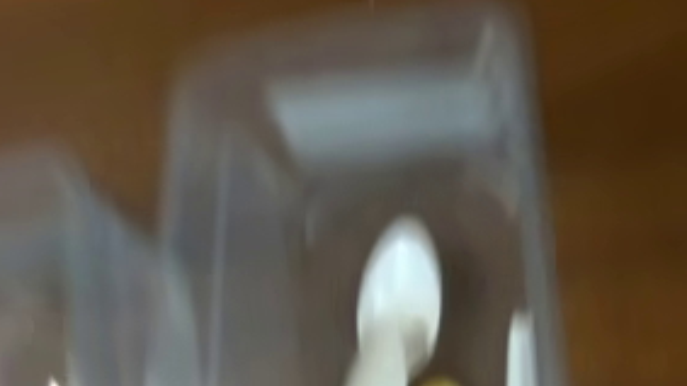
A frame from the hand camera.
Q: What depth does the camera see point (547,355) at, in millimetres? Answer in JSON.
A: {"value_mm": 321}
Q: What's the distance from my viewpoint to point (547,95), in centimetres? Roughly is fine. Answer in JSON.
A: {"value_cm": 37}
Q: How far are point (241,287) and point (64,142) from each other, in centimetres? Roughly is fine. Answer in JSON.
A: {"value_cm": 18}
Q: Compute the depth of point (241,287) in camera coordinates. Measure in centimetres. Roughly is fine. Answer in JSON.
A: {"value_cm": 34}
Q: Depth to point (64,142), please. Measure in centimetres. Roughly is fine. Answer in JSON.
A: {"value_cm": 46}
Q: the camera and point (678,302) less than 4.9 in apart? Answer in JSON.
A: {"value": false}
